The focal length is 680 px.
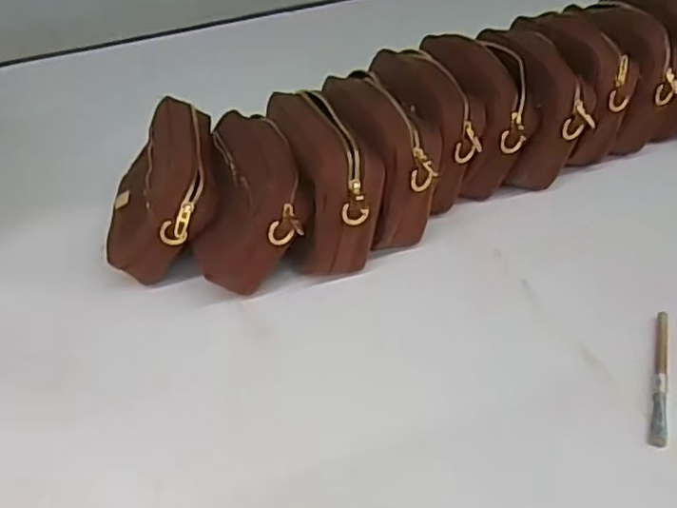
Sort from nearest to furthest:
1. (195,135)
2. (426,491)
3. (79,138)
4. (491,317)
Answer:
1. (426,491)
2. (491,317)
3. (195,135)
4. (79,138)

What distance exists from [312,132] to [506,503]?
341 mm

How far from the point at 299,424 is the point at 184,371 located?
11.5cm

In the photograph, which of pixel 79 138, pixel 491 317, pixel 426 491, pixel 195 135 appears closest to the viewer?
pixel 426 491

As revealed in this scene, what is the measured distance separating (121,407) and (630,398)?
386 millimetres

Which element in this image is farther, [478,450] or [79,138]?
[79,138]

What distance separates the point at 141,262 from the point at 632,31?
0.539 metres

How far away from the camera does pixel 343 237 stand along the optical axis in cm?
59.1

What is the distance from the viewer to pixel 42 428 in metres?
0.525

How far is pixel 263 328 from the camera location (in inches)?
23.29

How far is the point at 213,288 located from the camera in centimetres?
63.0

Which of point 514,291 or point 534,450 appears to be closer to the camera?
point 534,450

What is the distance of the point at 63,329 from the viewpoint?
2.006 ft

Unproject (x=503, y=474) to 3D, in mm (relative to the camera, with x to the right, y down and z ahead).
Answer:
(111, 148, 457)

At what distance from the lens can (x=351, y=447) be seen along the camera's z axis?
1.613 feet

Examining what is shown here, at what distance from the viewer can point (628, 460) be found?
0.444 metres

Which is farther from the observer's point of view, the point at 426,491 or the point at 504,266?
the point at 504,266

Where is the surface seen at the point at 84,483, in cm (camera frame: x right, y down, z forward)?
(-18.2, 16.4, 48.7)

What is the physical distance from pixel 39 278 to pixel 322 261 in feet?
0.957

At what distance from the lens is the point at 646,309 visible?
0.556 metres

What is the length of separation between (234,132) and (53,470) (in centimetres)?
34.4

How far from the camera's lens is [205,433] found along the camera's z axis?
0.519 m

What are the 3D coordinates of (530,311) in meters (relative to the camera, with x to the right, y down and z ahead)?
(0.163, 0.049, 0.579)
